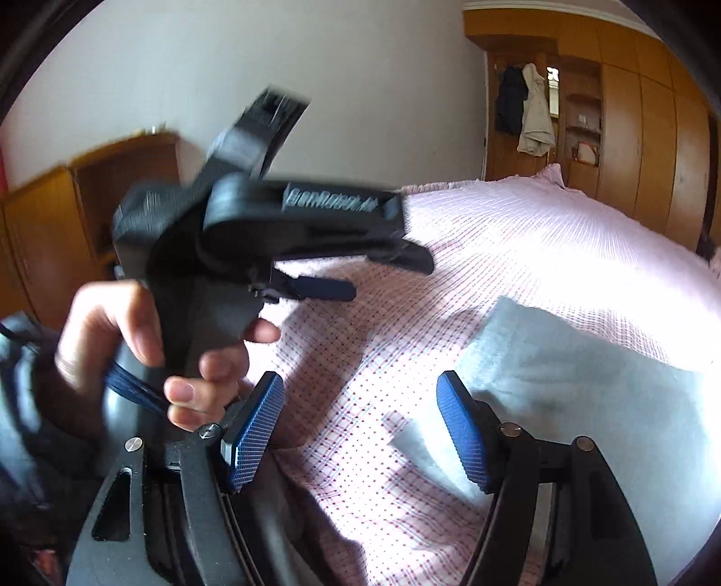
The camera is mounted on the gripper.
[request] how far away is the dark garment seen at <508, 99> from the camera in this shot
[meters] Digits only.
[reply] 1.951
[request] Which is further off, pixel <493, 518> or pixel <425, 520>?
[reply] pixel <425, 520>
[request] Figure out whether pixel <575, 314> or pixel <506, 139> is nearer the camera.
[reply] pixel <575, 314>
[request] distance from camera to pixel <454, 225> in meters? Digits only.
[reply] 0.397
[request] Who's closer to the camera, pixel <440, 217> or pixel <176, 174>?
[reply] pixel <440, 217>
